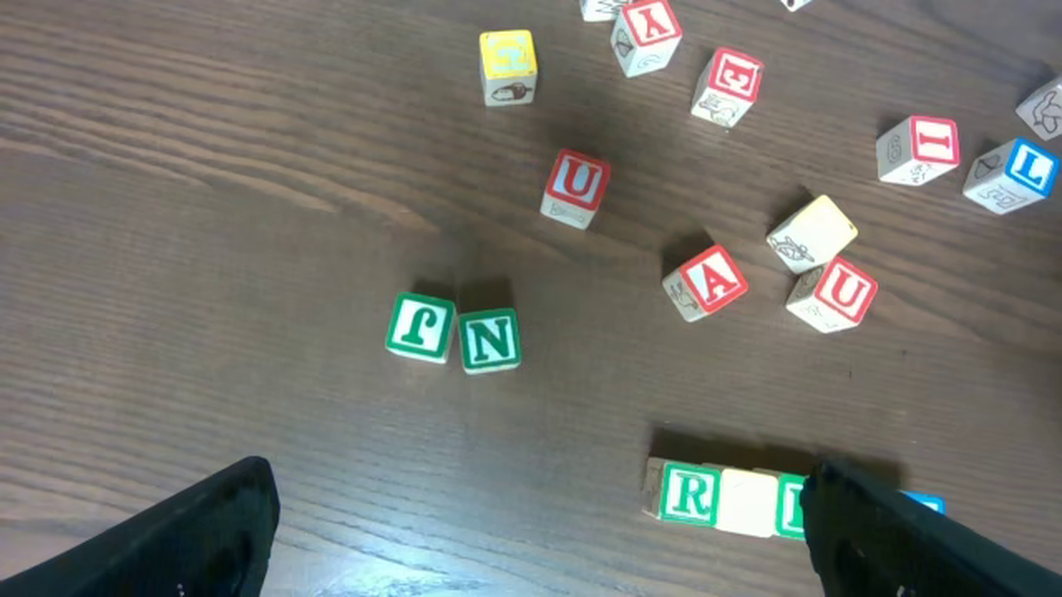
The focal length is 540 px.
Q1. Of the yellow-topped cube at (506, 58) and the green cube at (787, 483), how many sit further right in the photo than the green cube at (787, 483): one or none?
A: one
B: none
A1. B

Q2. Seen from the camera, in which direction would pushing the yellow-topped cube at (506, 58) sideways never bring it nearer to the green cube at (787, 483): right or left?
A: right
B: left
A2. B

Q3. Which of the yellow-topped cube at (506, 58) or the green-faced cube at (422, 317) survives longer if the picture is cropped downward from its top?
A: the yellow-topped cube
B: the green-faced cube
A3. B

